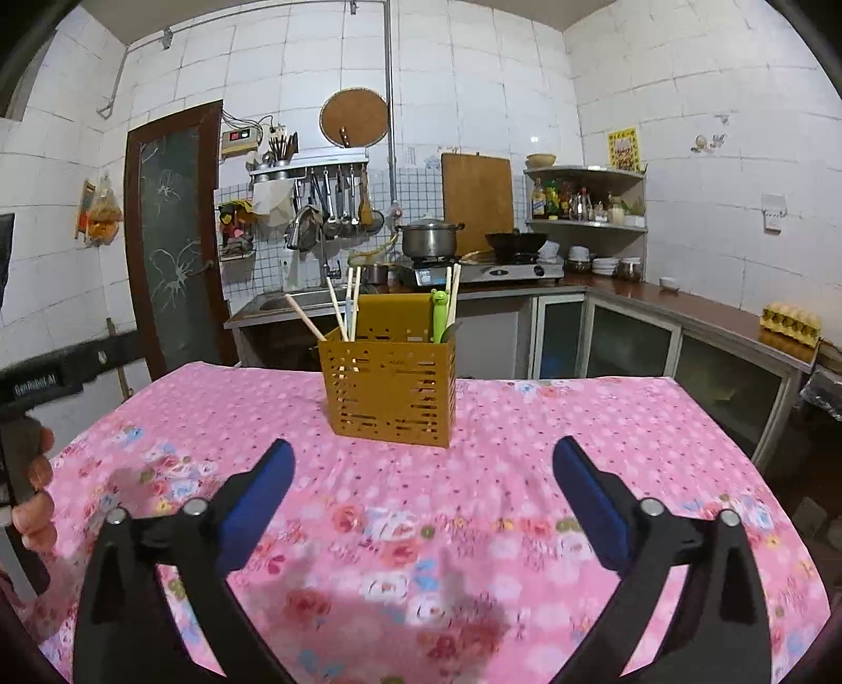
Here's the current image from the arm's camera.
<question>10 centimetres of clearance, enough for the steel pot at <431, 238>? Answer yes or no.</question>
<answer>No.</answer>
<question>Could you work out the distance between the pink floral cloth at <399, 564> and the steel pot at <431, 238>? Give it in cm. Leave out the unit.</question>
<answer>125.4</answer>
